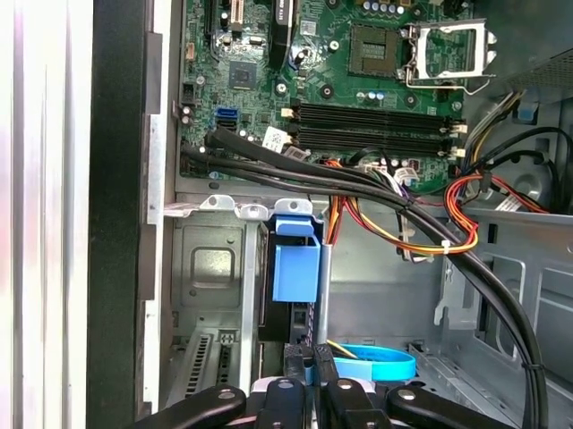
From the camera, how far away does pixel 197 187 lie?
29.7 centimetres

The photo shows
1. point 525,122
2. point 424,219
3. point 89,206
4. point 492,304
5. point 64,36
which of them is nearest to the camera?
point 89,206

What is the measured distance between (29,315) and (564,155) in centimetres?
50.2

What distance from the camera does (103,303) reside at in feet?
0.452

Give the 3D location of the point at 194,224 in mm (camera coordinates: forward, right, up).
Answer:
(309, -80, -5)

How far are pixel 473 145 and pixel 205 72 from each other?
0.239m

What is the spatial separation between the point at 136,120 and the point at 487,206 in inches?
11.95

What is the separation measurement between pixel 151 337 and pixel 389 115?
253mm

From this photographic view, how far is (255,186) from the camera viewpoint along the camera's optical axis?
303 mm

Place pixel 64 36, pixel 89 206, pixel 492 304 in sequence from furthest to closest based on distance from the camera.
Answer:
pixel 64 36, pixel 492 304, pixel 89 206

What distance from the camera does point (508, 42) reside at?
27.3 cm

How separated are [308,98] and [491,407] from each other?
270 millimetres

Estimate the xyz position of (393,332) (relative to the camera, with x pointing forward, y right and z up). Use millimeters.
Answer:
(340, 103, -109)

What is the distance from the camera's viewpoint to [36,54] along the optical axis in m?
0.284

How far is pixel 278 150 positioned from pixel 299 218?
0.083 metres

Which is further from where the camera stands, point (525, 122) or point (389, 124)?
point (525, 122)

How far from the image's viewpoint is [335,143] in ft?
0.979

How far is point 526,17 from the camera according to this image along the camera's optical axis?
25.7 centimetres

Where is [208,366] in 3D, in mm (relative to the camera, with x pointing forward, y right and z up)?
(246, -55, -104)

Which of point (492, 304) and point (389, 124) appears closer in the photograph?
point (492, 304)

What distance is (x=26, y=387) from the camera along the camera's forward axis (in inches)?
11.87

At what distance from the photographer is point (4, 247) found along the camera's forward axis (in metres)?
0.290

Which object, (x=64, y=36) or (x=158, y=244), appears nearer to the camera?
(x=158, y=244)
